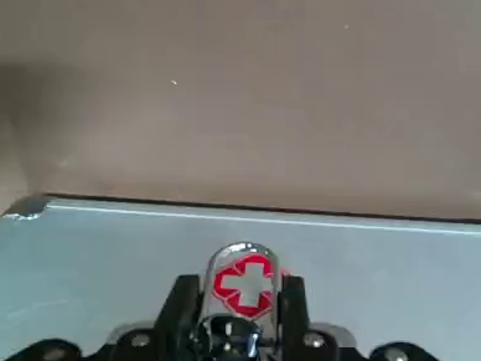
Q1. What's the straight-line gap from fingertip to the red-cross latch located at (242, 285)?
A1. ~0.006 m

